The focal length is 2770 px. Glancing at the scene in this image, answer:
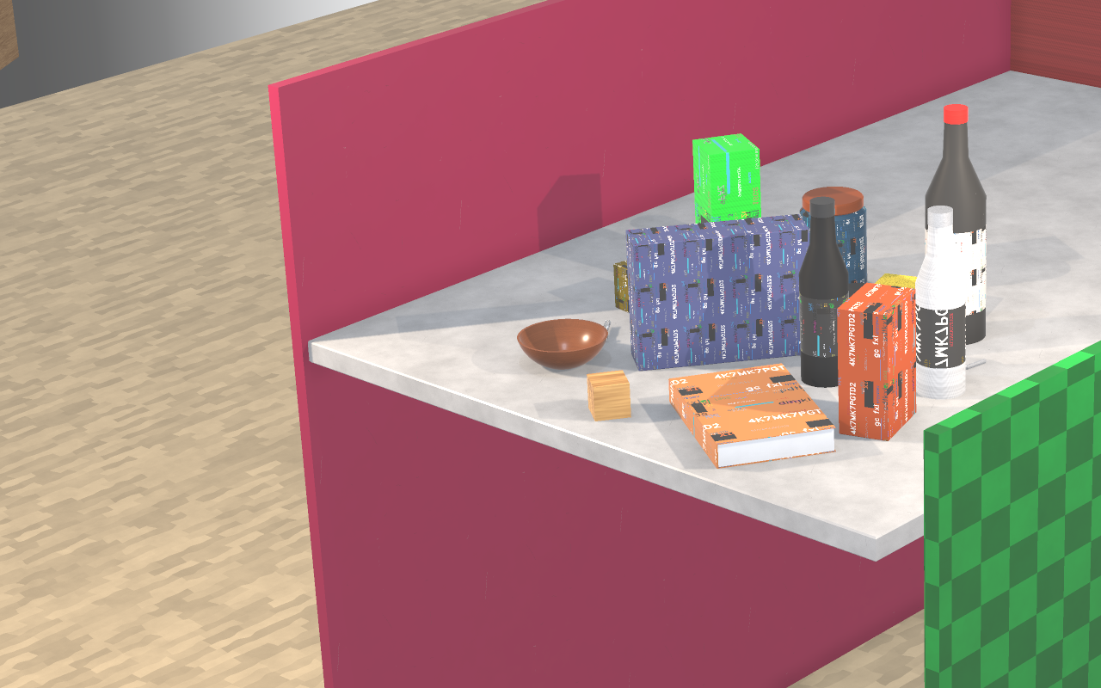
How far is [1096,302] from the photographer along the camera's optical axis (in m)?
3.598

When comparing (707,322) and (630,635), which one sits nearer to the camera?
(707,322)

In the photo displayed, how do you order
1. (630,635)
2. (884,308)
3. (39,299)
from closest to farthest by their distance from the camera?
(884,308), (630,635), (39,299)

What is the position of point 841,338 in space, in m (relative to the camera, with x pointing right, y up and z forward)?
(0.337, 0.006, 3.199)

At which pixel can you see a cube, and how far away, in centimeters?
(609,396), 331.1 centimeters

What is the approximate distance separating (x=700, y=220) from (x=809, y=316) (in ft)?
1.242

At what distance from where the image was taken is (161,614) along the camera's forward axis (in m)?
4.923

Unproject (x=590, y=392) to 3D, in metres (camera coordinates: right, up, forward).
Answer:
(0.048, -0.059, 3.331)

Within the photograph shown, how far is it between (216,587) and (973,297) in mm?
1983

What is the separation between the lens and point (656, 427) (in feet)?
10.801

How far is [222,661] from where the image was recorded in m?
4.743

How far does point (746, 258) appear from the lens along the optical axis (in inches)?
134.80

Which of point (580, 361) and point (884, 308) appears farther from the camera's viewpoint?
point (580, 361)

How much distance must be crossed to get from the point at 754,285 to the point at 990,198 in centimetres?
69.9

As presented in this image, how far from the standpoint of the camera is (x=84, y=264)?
263.55 inches

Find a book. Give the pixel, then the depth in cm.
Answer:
(751,415), 323.3 cm

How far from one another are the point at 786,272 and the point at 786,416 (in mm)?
275

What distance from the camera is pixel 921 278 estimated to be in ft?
10.794

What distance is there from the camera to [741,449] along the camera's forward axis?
3.173 metres
